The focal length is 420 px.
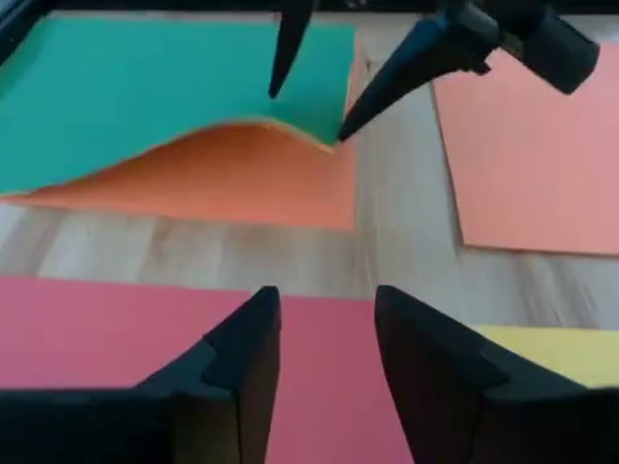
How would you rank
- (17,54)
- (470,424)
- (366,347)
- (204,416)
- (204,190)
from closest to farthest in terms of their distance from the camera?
(204,416) < (470,424) < (366,347) < (204,190) < (17,54)

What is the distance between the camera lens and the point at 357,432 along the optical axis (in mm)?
178

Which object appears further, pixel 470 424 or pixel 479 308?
pixel 479 308

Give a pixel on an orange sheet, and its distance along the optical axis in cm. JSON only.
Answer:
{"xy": [240, 174], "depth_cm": 27.4}

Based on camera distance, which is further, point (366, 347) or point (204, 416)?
point (366, 347)

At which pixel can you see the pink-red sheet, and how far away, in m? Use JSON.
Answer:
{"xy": [32, 337], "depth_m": 0.203}

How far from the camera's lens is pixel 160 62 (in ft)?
1.174

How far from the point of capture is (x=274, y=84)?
0.712 ft

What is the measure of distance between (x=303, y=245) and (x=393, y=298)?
0.477 feet

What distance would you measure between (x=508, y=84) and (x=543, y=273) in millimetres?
176

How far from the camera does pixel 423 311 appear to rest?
89 mm

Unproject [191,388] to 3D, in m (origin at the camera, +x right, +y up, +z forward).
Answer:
(-0.016, -0.021, 0.055)

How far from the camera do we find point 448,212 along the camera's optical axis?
0.835 feet

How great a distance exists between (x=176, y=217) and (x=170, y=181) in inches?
1.26

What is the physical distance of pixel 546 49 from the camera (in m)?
0.174

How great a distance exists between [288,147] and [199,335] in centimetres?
14.5

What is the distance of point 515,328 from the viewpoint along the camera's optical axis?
0.208 meters

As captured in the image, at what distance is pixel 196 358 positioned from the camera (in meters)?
0.065

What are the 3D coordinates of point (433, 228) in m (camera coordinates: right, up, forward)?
(0.072, 0.002, 0.247)
